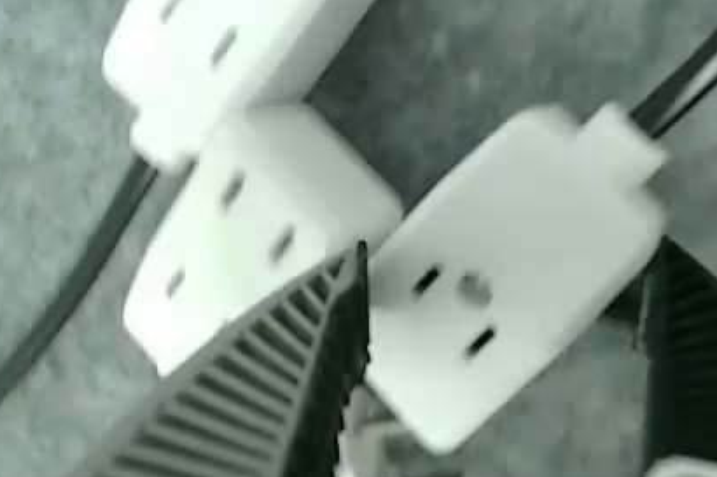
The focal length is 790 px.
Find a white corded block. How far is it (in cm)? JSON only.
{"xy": [539, 228], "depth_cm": 11.3}
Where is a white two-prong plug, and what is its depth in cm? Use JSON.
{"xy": [278, 196], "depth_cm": 12.7}
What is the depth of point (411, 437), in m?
0.145
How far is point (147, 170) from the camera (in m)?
0.157
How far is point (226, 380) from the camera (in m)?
0.093
